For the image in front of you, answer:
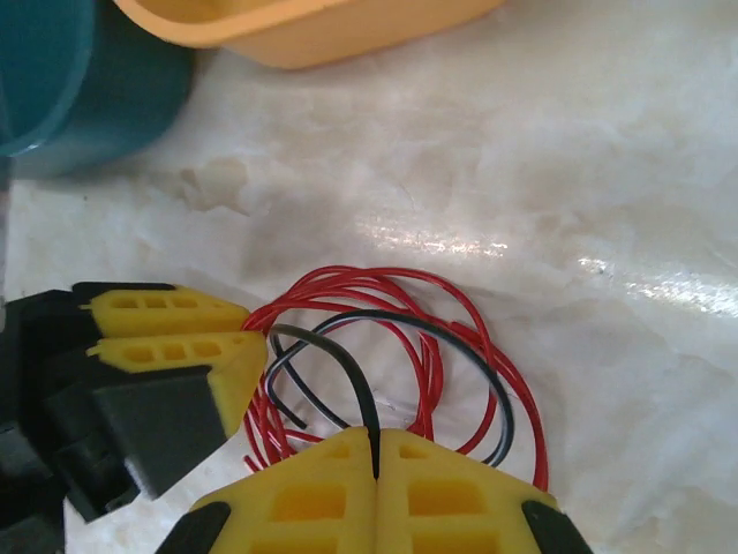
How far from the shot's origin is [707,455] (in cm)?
16.3

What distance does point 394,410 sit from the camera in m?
0.201

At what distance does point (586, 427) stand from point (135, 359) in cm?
16.7

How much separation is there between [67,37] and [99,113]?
0.351 ft

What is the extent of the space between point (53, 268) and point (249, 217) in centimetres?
13.9

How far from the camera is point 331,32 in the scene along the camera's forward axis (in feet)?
0.498

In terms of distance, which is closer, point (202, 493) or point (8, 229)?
point (202, 493)

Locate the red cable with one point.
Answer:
(369, 275)

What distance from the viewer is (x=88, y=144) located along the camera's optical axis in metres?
0.191

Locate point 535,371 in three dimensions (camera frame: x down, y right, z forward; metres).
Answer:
(0.035, 0.066, 0.180)

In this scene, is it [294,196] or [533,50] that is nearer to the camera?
[533,50]

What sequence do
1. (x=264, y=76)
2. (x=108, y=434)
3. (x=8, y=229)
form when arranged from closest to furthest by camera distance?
1. (x=108, y=434)
2. (x=264, y=76)
3. (x=8, y=229)

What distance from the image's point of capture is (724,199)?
6.04 inches

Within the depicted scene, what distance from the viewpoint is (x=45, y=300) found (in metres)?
0.167

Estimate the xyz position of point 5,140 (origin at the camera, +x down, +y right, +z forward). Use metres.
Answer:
(-0.081, -0.209, 0.257)

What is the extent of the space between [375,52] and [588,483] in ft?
0.636

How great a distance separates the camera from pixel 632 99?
15.9 cm

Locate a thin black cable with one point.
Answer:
(367,404)

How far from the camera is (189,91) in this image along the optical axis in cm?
22.0
